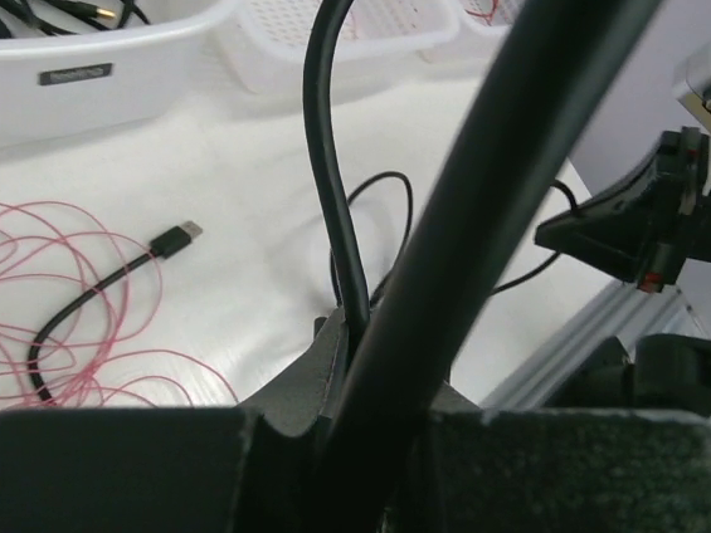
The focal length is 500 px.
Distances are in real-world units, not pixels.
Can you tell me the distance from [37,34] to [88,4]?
0.170ft

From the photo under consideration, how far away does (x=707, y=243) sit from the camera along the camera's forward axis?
0.312 m

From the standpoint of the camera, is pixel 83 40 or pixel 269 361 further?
pixel 269 361

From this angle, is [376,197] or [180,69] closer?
[180,69]

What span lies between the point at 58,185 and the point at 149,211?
68 mm

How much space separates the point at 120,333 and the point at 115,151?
0.513 ft

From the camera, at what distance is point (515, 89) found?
4.3 centimetres

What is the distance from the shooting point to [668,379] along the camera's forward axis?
456mm

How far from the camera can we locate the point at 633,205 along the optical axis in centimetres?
32.7

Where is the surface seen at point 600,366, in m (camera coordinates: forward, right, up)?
(0.598, 0.302, -0.123)

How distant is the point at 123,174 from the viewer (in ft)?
1.364

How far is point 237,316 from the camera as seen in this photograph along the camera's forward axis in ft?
1.378

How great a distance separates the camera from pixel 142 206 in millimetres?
414

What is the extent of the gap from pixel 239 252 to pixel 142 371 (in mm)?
127

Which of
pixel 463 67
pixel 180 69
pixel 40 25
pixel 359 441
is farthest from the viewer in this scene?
pixel 463 67

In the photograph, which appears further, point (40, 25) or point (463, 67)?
point (463, 67)

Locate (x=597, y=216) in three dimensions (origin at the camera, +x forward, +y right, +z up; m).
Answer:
(0.354, 0.176, 0.036)

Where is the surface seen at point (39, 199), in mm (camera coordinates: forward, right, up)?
(379, -241, 51)

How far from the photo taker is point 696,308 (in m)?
0.740

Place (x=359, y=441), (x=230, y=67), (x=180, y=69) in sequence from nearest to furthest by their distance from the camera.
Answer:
(x=359, y=441)
(x=180, y=69)
(x=230, y=67)

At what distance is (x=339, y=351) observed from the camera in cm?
10.7

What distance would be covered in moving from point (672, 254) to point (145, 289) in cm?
38.5

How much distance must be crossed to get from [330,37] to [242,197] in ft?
1.167
